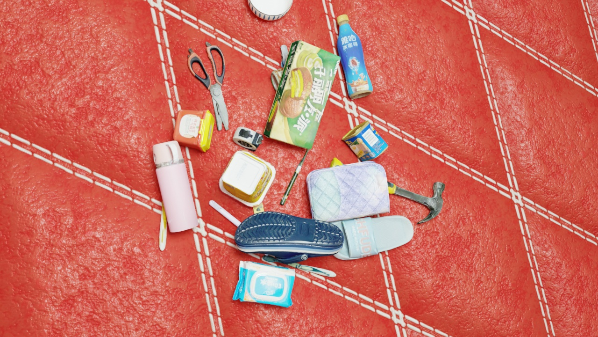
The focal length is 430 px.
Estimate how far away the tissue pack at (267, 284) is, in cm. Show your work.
Opposite edges: (238, 280), (292, 287)
Physical size across the line of sight ≈ 12.7 cm
Size in the image = √((292 - 238)² + (287 - 280)²) = 54 px
Distance = focal length · physical size / size in the image = 430 · 12.7 / 54 = 101.1 cm
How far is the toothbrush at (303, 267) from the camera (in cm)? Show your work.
Opposite edges: (262, 257), (336, 275)
Physical size across the line of sight ≈ 18.6 cm
Size in the image = √((336 - 262)² + (275 - 257)²) = 76 px
Distance = focal length · physical size / size in the image = 430 · 18.6 / 76 = 105.2 cm
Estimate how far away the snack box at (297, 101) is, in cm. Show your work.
Opposite edges: (317, 47), (287, 143)
Physical size across the line of sight ≈ 24.5 cm
Size in the image = √((317 - 287)² + (143 - 47)²) = 101 px
Distance = focal length · physical size / size in the image = 430 · 24.5 / 101 = 104.3 cm
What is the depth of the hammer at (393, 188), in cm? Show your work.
Opposite edges: (329, 166), (443, 192)
Physical size across the line of sight ≈ 30.4 cm
Size in the image = √((443 - 329)² + (192 - 166)²) = 117 px
Distance = focal length · physical size / size in the image = 430 · 30.4 / 117 = 111.7 cm
